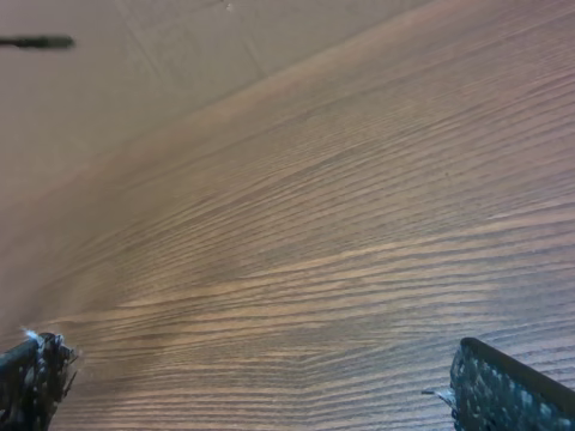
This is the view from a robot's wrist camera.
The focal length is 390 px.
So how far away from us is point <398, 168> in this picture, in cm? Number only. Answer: 31.3
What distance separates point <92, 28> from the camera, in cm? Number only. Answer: 55.3
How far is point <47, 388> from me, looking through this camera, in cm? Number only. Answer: 7.9
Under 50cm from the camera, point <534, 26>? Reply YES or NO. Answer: YES.
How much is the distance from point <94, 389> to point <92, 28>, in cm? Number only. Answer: 50.6
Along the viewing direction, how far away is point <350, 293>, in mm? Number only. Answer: 252
